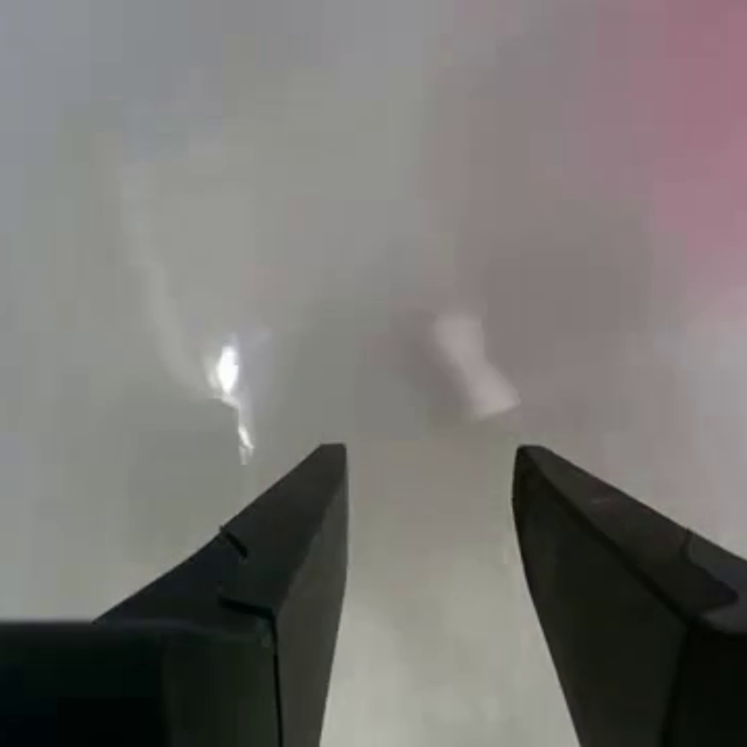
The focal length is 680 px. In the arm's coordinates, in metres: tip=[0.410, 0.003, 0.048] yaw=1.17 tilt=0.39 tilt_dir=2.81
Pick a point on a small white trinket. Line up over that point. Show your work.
Small white trinket: at (465, 368)
Where the gripper would land: (436, 460)
Gap right in the image ~ 0.007 m
Gap up in the image ~ 0.022 m
Image right, in the arm's axes = (cos(yaw), sin(yaw)) = (cos(1.17), sin(1.17)) = (0.390, 0.921)
Image up, in the arm's axes = (-sin(yaw), cos(yaw)) = (-0.921, 0.390)
Move = gap right * image right + gap up * image up = 0.007 * (0.390, 0.921) + 0.022 * (-0.921, 0.390) = (-0.018, 0.015) m
Target = tip + move = (0.410, 0.003) + (-0.018, 0.015) = (0.392, 0.018) m
Distance to move = sqrt((-0.018)**2 + 0.015**2) = 0.023 m
Lined up to begin with (within 0.02 m)? 0.023 >= 0.02, so no
